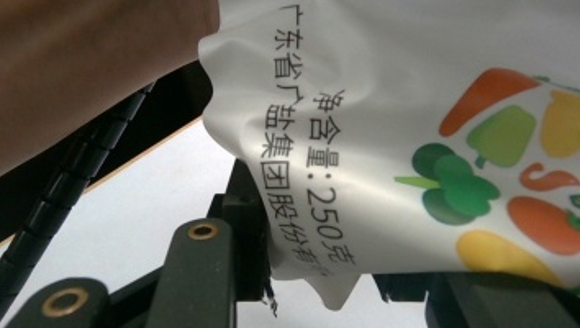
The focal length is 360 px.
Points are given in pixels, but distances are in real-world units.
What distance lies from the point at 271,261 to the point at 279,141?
0.105 ft

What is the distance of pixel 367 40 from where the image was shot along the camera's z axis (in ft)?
0.22

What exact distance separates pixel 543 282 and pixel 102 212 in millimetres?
393

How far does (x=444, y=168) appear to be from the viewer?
63 millimetres

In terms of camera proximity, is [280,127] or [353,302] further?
[353,302]

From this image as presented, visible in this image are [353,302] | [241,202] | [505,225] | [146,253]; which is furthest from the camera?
[146,253]

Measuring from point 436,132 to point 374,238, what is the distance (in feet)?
0.07

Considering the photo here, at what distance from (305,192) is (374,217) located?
1.3 cm

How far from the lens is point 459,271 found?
2.48 inches

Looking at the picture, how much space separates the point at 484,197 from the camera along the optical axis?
0.06 meters

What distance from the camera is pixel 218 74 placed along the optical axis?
0.253 feet

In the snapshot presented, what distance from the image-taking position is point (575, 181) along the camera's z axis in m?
0.06

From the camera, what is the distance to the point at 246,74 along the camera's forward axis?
74mm

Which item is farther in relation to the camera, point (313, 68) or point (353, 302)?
point (353, 302)

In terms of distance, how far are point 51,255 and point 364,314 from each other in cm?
28.6

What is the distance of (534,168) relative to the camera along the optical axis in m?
0.06

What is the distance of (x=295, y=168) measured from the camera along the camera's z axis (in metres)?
0.07

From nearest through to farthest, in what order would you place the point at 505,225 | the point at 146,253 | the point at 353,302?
the point at 505,225 → the point at 353,302 → the point at 146,253

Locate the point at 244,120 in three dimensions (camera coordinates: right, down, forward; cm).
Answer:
(-0.9, -0.9, 7.3)

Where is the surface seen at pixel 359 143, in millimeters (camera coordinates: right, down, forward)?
(13, -4, 66)

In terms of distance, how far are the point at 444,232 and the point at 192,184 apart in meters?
0.35

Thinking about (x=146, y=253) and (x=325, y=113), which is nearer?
(x=325, y=113)

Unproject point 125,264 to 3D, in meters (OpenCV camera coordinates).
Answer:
(-0.137, 0.084, 0.295)
